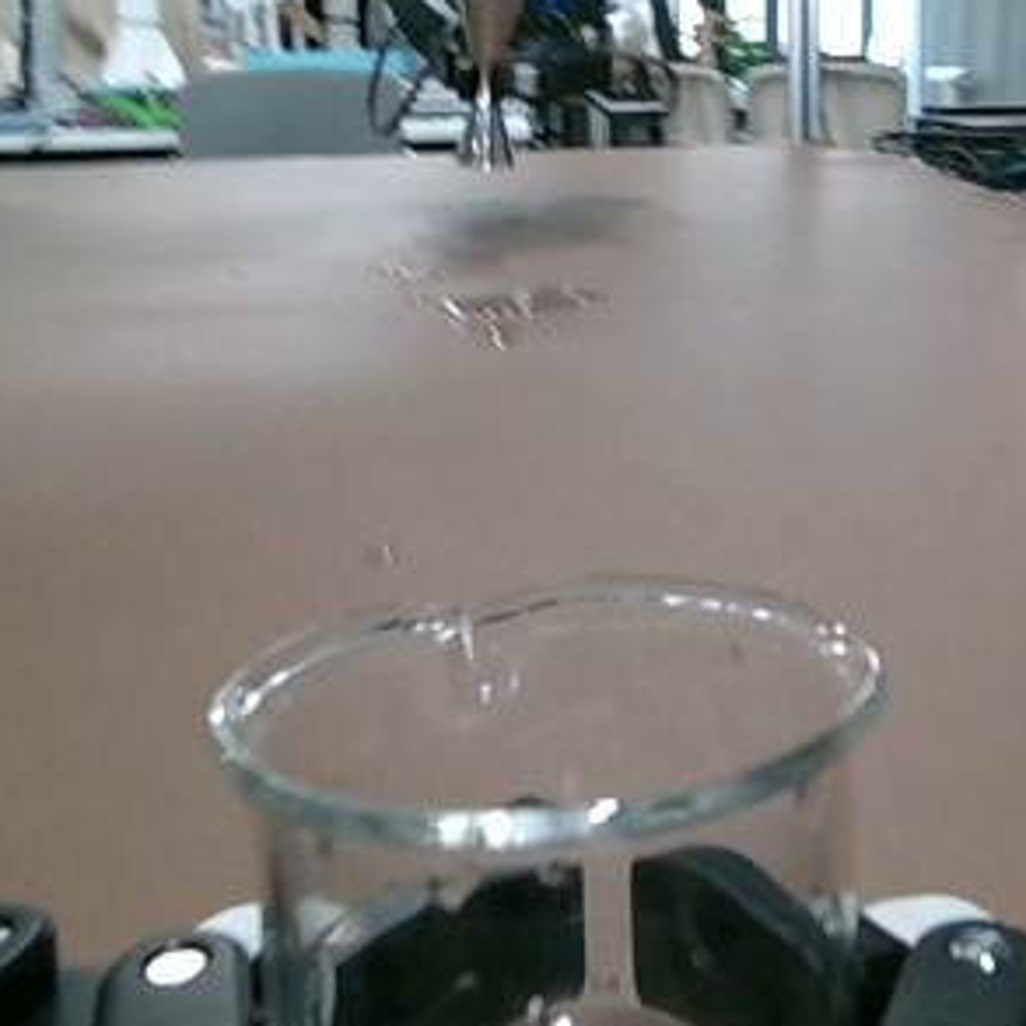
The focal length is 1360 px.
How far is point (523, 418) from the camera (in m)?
0.459
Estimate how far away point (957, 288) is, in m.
0.699
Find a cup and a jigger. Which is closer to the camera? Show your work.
Cup: pixel (562, 919), depth ≈ 10.2 cm
Jigger: pixel (491, 5), depth ≈ 81.0 cm
Comparison: 10.2 < 81.0
Answer: cup
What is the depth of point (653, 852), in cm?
10.2
